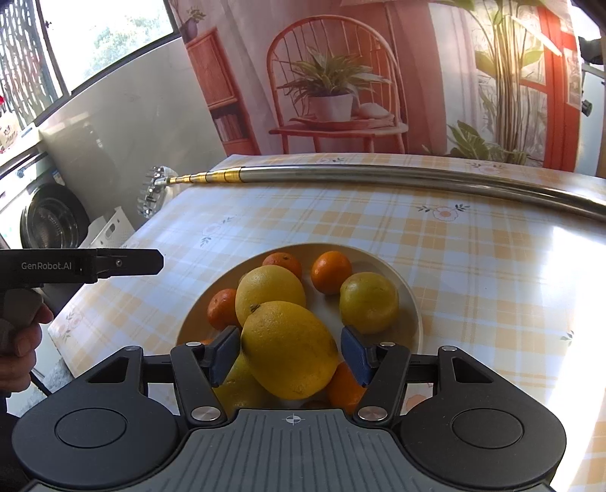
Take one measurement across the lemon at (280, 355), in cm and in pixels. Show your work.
Physical span ≈ 3.9 cm
Endpoints: (254, 377), (321, 321)
Apparent span = √((321 − 254)² + (377 − 321)²) = 87 px
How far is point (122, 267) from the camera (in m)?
0.167
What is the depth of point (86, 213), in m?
1.257
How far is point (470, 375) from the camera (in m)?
0.071
